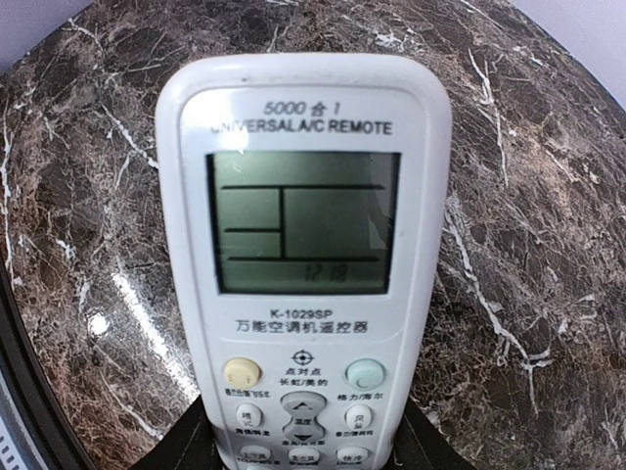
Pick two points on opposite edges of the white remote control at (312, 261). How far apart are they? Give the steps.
True size ≈ 4.7 cm
Opposite edges: (171, 261), (435, 261)
Size in pixels = 435 - 171 = 264 px
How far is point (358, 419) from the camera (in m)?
0.07
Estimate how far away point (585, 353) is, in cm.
20.8
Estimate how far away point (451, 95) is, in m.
0.28
